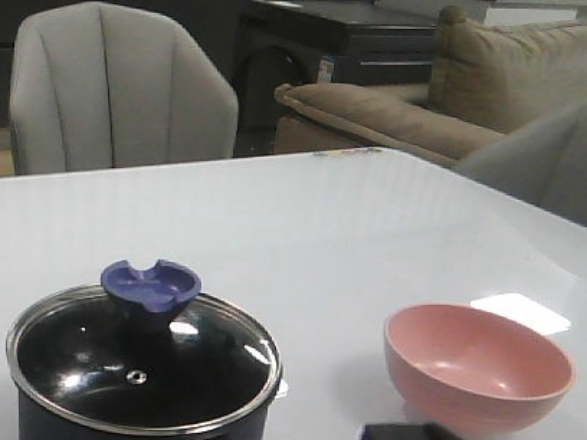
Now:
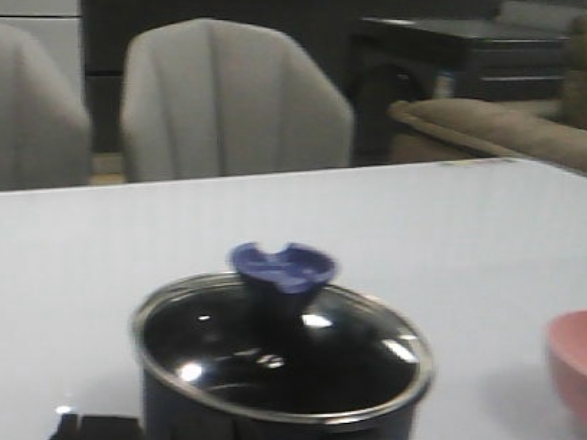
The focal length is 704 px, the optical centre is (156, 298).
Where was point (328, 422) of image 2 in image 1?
[185, 432]
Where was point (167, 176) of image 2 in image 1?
[57, 162]
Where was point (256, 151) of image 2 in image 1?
[147, 136]
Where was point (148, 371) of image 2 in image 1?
[22, 389]
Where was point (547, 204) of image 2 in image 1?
[406, 195]
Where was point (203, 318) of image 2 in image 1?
[80, 329]
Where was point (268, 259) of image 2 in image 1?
[138, 276]
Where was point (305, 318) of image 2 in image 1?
[173, 327]
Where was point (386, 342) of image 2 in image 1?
[243, 350]
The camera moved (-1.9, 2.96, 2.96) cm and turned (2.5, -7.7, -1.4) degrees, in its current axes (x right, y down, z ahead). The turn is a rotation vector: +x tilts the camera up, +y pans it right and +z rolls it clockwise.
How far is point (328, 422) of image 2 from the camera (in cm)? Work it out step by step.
In image 1: (185, 432)
Lens distortion: small
Corrected for the turn = (185, 432) rotated by (-2.5, 7.7, 1.4) degrees = (278, 468)
Parallax in x = 278 − 328 = -50 px
Pixels from centre = 278 − 156 = 122 px
Depth = (focal length × move right − pixels from centre × move ahead) / parallax = (704 × (-1.9) − 122 × 2.96) / (-50) = (-1337.6 − 361.12) / (-50) = -1698.72 / (-50) = 34.0 cm
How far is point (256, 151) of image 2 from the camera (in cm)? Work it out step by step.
In image 1: (147, 136)
Lens distortion: small
Corrected for the turn = (147, 136) rotated by (-2.5, 7.7, 1.4) degrees = (245, 168)
Parallax in y = 168 − 151 = 17 px
Pixels from centre = 168 − 298 = -130 px
Depth = (focal length × move down − pixels from centre × move ahead) / parallax = (704 × 2.96 − (-130) × 2.96) / 17 = (2083.84 − (-384.8)) / 17 = 2468.64 / 17 = 145.2 cm
